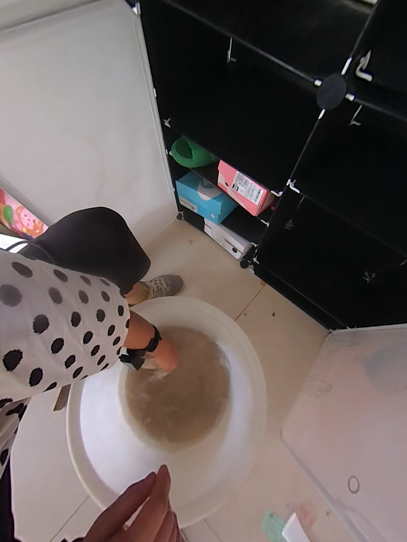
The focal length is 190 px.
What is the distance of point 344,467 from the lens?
366 millimetres

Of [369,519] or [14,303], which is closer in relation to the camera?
[14,303]

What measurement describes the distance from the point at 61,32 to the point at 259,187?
0.428 meters

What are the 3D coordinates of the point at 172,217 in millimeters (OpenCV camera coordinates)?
(-128, -223, 789)

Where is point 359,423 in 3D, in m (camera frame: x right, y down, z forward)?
(0.344, 0.336, 0.420)

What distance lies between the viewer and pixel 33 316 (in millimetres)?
171

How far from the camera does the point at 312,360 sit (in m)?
0.637

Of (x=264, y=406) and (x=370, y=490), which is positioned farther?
(x=264, y=406)

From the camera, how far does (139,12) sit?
34.9cm

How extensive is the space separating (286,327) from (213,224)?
1.534 ft

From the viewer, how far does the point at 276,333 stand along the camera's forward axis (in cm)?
69.1

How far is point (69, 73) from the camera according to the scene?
1.088 feet

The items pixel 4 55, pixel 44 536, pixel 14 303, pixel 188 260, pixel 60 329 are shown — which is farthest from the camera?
pixel 188 260

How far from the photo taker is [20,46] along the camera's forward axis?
0.281 metres

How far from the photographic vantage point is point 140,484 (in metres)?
0.206

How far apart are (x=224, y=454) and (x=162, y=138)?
0.893 meters

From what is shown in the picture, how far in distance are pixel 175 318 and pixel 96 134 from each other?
0.520 m

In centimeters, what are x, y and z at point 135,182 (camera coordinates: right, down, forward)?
(-20.3, -26.3, 56.7)

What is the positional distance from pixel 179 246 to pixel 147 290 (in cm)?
25.7

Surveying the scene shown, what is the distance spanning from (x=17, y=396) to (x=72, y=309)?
0.086m

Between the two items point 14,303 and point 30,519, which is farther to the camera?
point 30,519

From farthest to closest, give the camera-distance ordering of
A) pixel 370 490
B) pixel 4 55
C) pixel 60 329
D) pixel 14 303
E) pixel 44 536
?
1. pixel 44 536
2. pixel 370 490
3. pixel 4 55
4. pixel 60 329
5. pixel 14 303

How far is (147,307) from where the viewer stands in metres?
0.580
